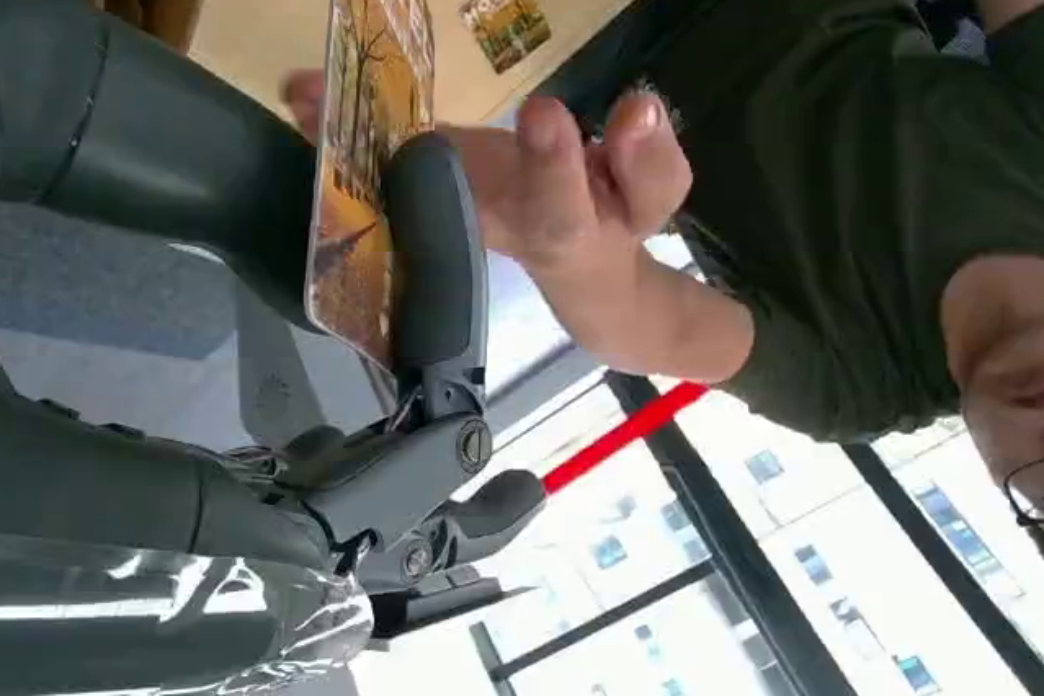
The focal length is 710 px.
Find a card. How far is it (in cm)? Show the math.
Pixel: (505, 18)
Edges: (477, 40), (537, 2)
Span in pixels = sqrt((537 - 477)^2 + (40 - 2)^2) = 71 px
True span: about 5.2 cm
Distance from the camera = focal length * true span / span in pixels = 710 * 5.2 / 71 = 52.0 cm
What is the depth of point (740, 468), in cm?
301.8
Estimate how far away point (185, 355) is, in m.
2.08
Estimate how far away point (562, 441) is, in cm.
338.7
